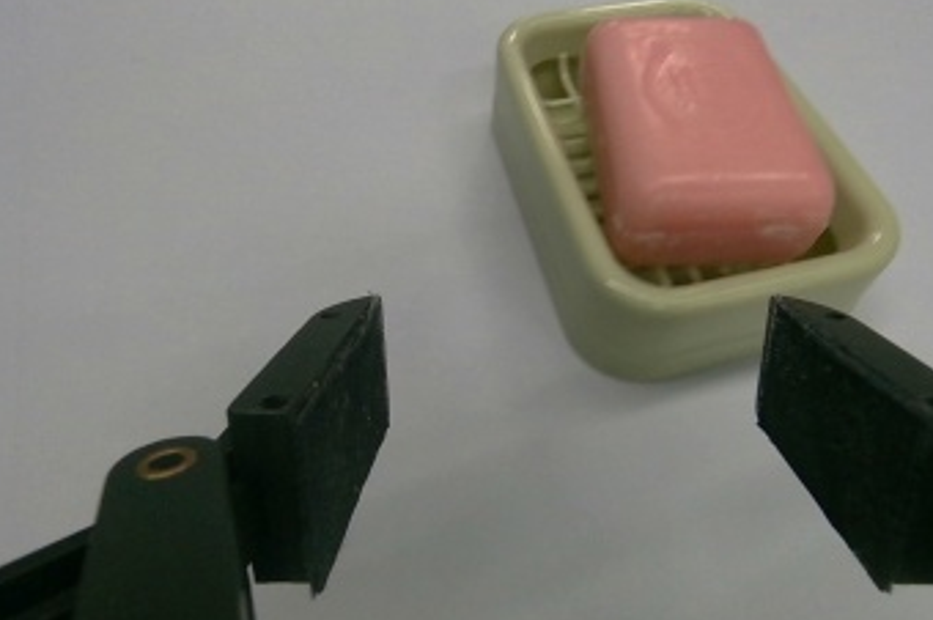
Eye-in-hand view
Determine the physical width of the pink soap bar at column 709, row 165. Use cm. Probably around 5.4 centimetres.
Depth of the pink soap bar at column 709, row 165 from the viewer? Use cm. Somewhere near 14.2 centimetres.
